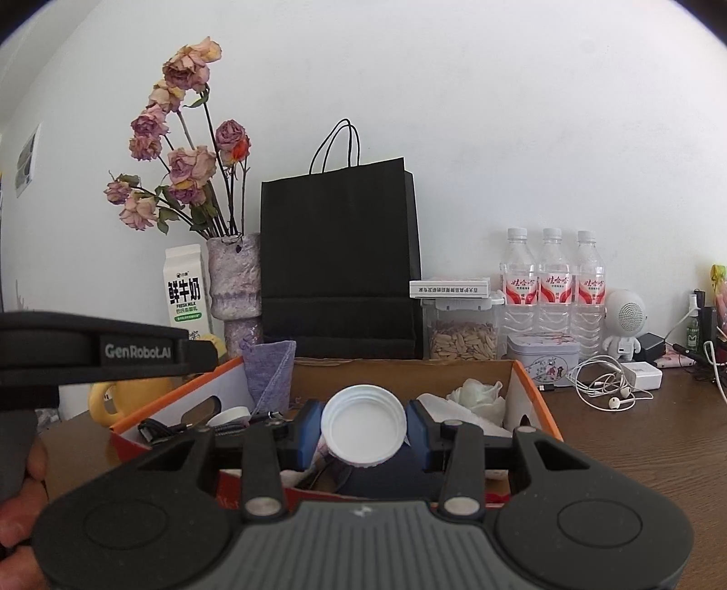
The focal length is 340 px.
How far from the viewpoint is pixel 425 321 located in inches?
19.97

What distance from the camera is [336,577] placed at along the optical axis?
39 mm

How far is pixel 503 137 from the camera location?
0.485m

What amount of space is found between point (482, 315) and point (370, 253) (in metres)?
0.183

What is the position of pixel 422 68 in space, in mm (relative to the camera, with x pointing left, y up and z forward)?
(-108, 488, 491)

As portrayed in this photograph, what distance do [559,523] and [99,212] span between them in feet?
4.033

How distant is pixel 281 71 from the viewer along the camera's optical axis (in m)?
0.560

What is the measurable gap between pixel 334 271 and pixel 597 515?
0.485 m

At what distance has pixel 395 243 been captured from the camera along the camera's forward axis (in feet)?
1.524

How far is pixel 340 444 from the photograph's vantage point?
12.9 cm

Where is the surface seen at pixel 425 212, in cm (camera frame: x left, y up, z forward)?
(-10.4, 19.9, 55.2)

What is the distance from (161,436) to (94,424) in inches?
10.38

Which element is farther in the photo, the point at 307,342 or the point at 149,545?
the point at 307,342

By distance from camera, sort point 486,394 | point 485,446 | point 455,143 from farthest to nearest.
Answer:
point 455,143, point 486,394, point 485,446

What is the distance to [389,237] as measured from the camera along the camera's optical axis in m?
0.466

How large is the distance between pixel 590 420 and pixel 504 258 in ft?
0.989

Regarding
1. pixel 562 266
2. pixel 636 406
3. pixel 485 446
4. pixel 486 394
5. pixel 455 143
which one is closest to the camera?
pixel 485 446

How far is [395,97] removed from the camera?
0.518m

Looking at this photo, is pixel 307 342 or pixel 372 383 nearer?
pixel 372 383

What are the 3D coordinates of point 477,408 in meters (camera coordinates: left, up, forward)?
(-0.103, -0.074, 0.291)

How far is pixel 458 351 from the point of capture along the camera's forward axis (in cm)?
46.5

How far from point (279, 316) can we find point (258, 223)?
0.745 feet
